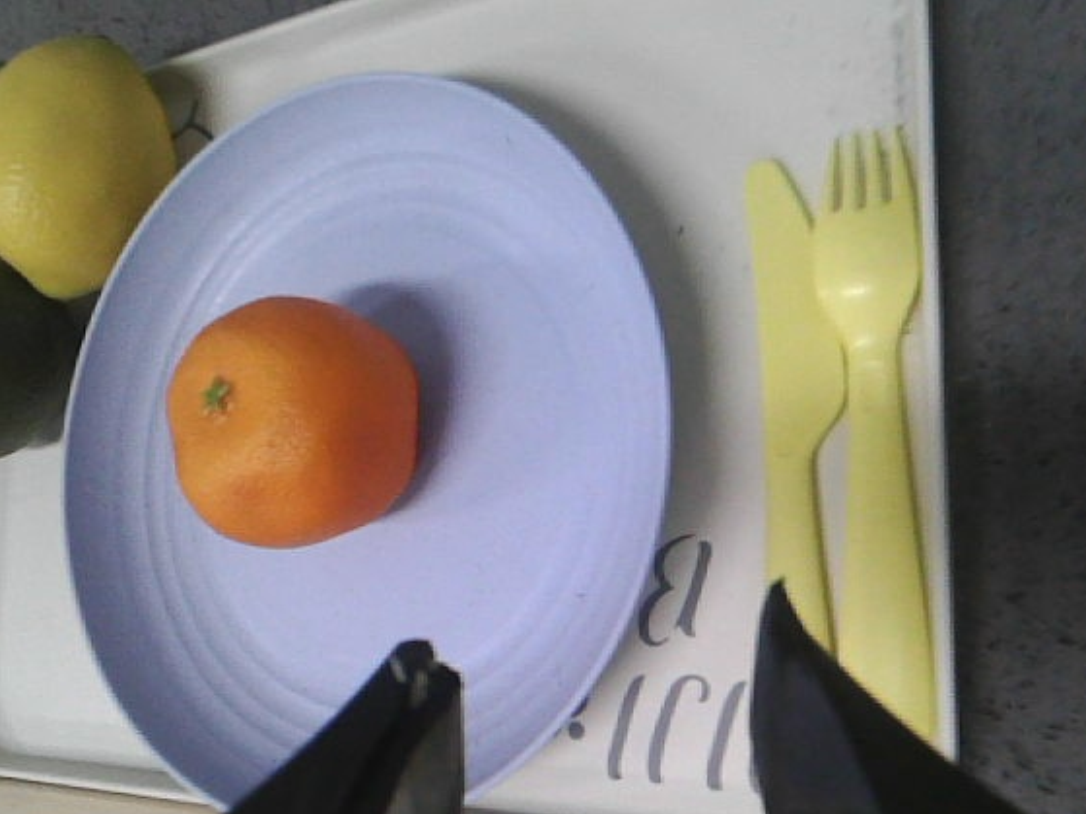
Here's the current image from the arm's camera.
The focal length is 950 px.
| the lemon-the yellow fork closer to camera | The yellow fork. |
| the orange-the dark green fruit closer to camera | The orange. |
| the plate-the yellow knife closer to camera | The yellow knife. |
